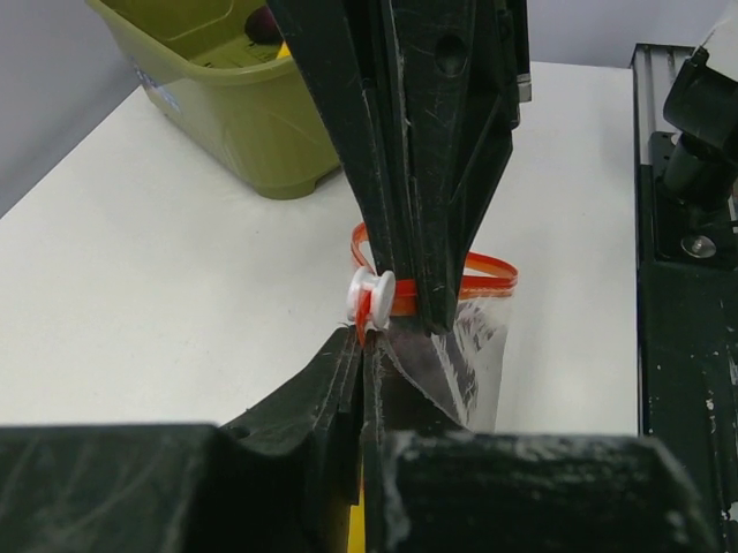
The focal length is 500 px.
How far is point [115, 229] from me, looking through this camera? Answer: roughly 56.5 centimeters
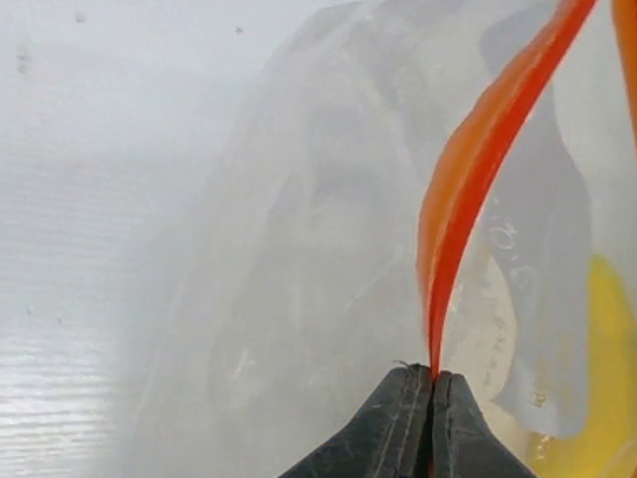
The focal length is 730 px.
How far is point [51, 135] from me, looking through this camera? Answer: roughly 36.0 centimeters
